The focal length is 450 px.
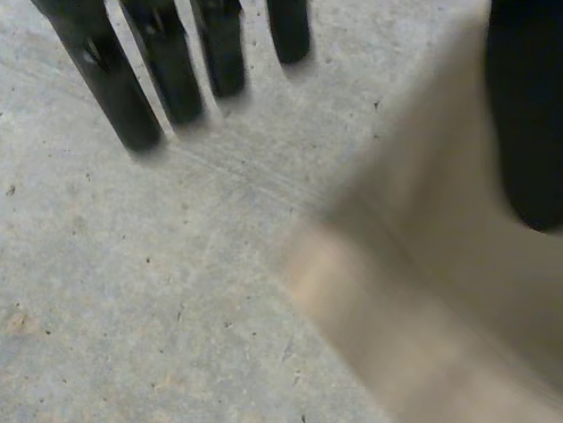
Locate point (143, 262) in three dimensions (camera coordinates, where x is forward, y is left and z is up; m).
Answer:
(0.480, 0.146, -0.054)

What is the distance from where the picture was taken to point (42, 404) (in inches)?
17.74

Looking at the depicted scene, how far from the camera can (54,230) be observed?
1.593ft

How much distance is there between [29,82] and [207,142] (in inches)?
8.72

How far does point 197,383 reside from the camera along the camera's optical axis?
456mm

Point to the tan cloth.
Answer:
[474,317]

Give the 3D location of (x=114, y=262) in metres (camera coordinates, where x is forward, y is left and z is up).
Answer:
(0.480, 0.178, -0.054)

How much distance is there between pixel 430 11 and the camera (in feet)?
1.777

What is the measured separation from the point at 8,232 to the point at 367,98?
42.5cm

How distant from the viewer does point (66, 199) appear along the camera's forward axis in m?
0.492

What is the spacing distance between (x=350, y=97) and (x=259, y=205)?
0.546 ft

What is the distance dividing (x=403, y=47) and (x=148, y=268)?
39.2 centimetres

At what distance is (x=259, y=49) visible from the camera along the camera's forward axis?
1.739 ft

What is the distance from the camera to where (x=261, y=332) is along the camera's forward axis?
0.466 metres

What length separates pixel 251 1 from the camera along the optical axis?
0.542 m
